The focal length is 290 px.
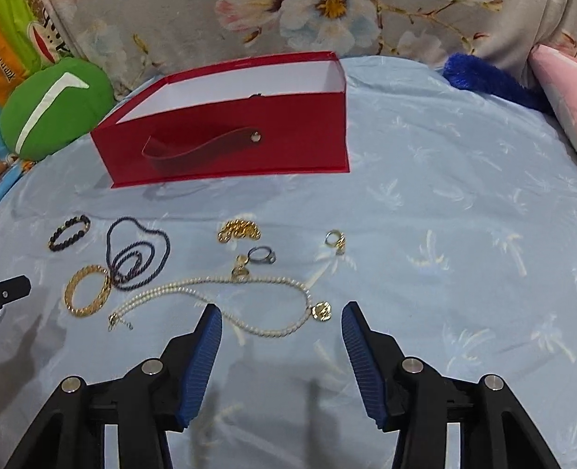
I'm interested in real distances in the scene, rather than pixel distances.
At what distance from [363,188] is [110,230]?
0.284 metres

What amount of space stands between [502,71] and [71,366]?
33.77 inches

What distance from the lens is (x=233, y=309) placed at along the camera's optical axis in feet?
0.671

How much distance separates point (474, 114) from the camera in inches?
16.37

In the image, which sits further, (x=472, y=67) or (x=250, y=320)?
(x=472, y=67)

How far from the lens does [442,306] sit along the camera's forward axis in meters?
0.185

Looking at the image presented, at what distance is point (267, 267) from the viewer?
230 millimetres

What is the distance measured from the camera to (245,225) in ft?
0.868

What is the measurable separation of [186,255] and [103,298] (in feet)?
0.303

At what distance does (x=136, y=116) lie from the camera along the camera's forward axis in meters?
0.398

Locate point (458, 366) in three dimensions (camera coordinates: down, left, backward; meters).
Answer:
(0.086, -0.113, -0.151)

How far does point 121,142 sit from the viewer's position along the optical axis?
0.307 metres

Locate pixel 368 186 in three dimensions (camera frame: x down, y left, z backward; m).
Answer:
(-0.051, -0.084, -0.291)

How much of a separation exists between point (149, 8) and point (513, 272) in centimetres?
82.6

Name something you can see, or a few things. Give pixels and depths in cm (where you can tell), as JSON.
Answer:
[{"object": "gold bangle", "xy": [87, 290]}, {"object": "open red box", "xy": [234, 146], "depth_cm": 29.8}, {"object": "dark bead necklace", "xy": [139, 253]}, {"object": "green cushion", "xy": [55, 106], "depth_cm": 52.7}, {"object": "black-and-gold bead bracelet", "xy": [70, 232]}]

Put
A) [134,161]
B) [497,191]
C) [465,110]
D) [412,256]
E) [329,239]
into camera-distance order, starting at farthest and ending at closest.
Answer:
[465,110]
[134,161]
[497,191]
[329,239]
[412,256]

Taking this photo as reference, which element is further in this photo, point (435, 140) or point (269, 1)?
point (269, 1)

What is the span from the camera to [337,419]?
0.465 ft
